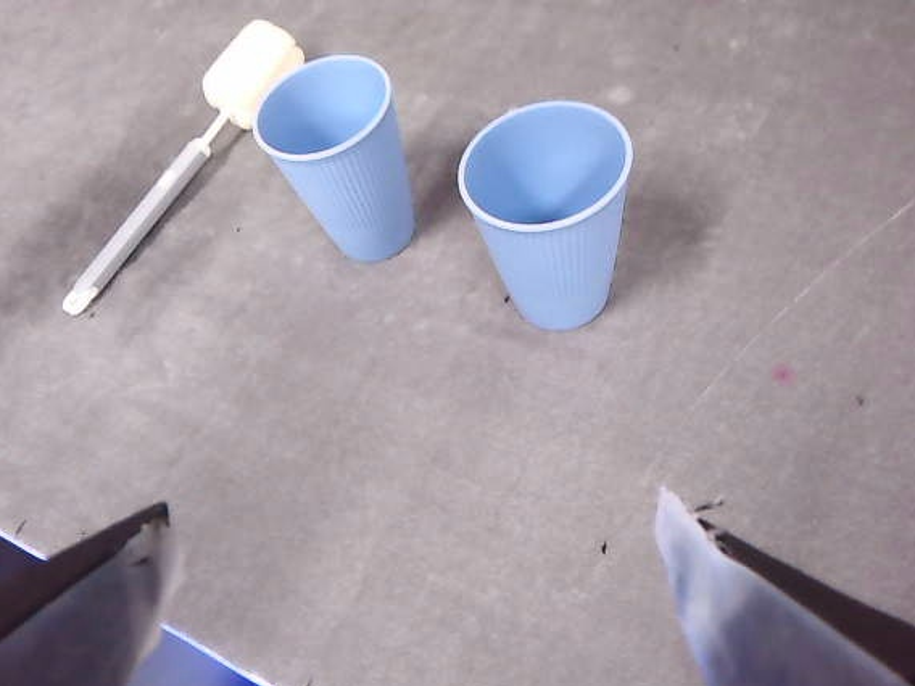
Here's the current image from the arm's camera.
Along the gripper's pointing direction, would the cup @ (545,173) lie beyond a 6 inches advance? Yes
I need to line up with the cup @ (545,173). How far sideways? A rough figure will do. 3 inches to the right
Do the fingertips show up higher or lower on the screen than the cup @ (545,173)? Lower
